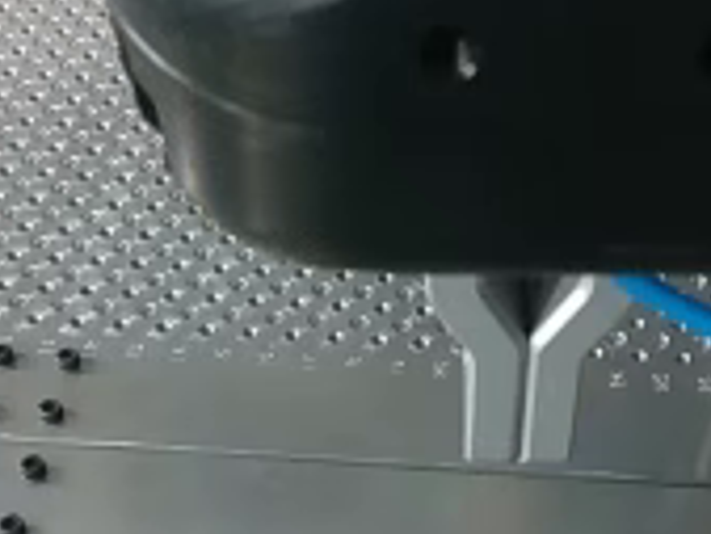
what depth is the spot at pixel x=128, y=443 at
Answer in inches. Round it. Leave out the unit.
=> 22
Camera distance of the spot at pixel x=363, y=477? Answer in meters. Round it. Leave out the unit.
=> 0.53
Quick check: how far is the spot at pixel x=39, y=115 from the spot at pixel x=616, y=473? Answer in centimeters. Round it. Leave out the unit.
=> 37
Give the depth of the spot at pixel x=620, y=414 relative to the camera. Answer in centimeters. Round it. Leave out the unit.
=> 55
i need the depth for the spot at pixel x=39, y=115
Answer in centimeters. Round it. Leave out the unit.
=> 71
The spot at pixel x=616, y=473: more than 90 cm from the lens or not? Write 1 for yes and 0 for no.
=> 0
